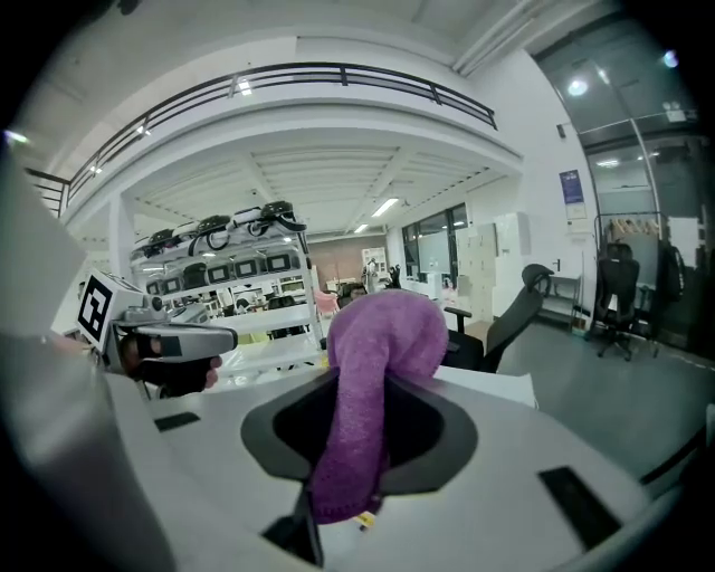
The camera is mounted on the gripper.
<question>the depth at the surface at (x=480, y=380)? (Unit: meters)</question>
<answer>0.43 m</answer>
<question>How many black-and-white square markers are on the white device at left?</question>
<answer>There is one clearly visible marker on it.</answer>
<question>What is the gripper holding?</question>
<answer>A purple cloth</answer>
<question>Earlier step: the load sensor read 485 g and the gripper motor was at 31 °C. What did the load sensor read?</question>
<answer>The load sensor read 485 g.</answer>
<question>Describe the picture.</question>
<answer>A gripper's wide-angle camera shows a fuzzy item held in its jaws, in a bright white workspace with shelves of equipment, office chairs and a railed upper level.</answer>
